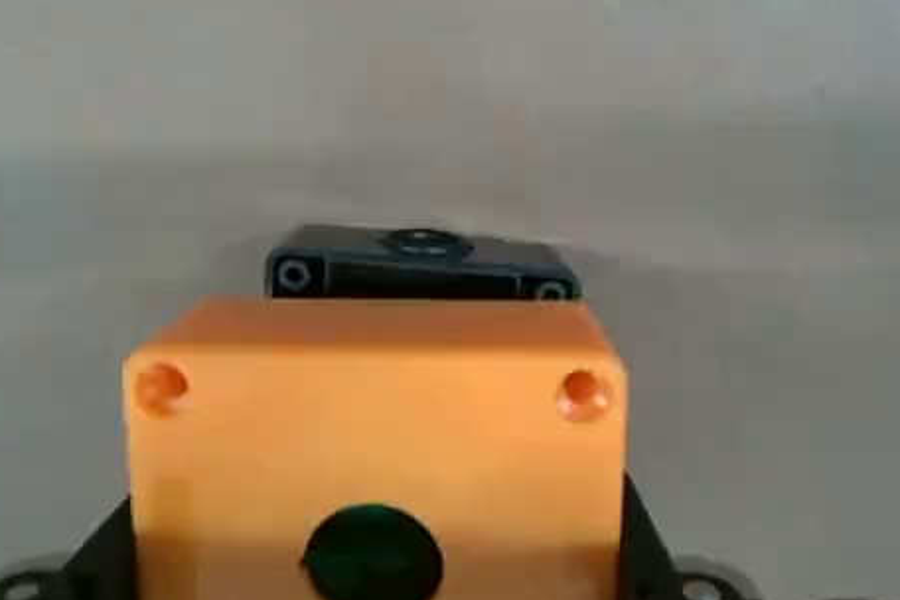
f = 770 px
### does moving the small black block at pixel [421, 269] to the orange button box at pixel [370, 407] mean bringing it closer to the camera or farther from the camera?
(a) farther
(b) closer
b

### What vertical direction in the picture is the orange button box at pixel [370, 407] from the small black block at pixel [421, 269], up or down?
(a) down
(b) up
a

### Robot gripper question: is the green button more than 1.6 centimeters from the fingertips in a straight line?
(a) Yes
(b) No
a

